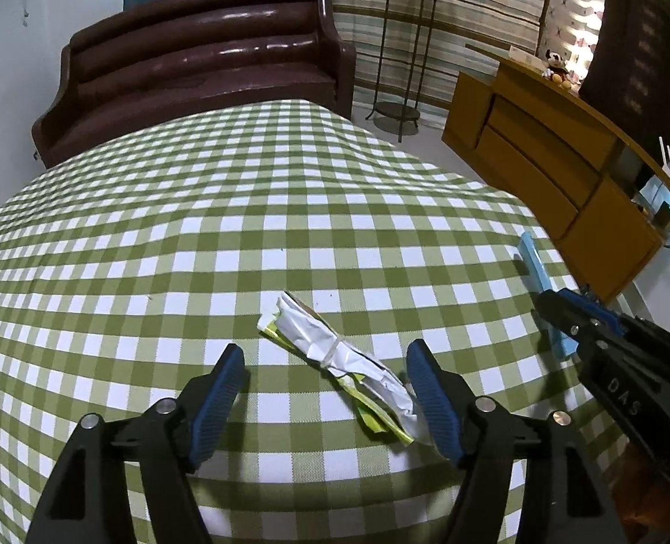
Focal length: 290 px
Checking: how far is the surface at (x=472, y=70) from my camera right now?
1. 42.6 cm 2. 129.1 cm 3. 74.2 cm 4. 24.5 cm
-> 2. 129.1 cm
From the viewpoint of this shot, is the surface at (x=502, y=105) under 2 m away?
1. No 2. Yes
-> 2. Yes
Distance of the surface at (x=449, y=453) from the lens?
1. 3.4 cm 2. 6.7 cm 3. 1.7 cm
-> 2. 6.7 cm
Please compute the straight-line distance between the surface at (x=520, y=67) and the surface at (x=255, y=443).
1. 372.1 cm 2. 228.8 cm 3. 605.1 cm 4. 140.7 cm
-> 4. 140.7 cm
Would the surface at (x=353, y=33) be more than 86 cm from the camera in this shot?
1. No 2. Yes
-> 2. Yes
